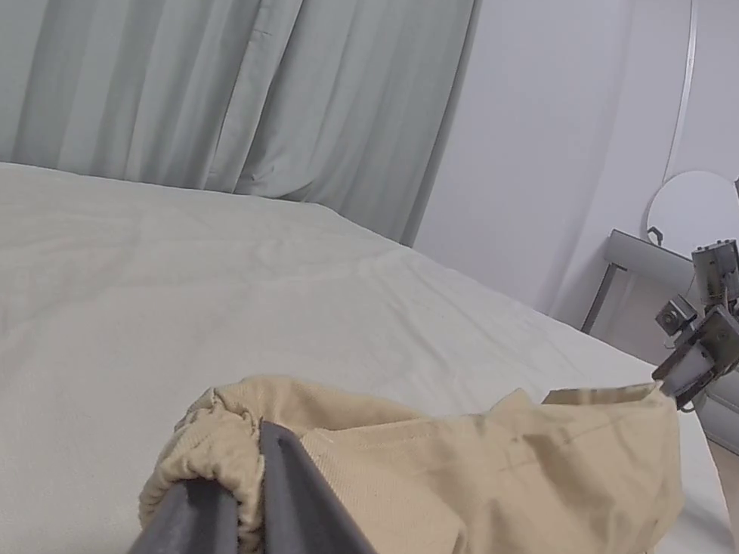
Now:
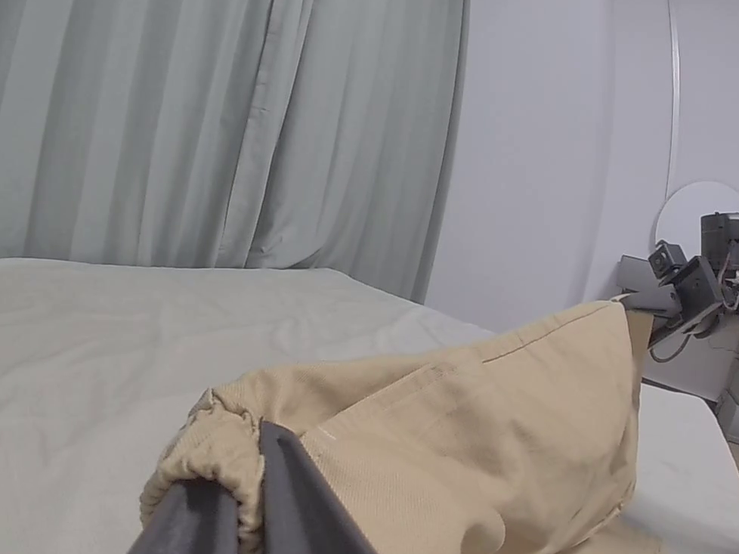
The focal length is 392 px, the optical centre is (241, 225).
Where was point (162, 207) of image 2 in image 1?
[155, 124]
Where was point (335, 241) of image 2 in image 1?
[328, 176]
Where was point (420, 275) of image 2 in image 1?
[412, 218]
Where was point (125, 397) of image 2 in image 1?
[96, 283]
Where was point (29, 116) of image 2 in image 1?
[25, 21]
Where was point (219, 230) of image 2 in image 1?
[211, 151]
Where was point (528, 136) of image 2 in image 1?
[533, 97]
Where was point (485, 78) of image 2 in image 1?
[496, 34]
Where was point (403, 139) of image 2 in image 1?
[407, 83]
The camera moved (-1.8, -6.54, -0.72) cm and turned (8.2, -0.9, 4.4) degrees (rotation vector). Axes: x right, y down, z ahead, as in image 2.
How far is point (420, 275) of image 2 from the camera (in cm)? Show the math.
Match in image 1: (412, 218)
Lens distortion: too large to triangulate
Estimated depth ≈ 209.3 cm
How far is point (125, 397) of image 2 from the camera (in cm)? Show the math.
Match in image 1: (96, 283)
Lens distortion: too large to triangulate
Estimated depth ≈ 46.1 cm
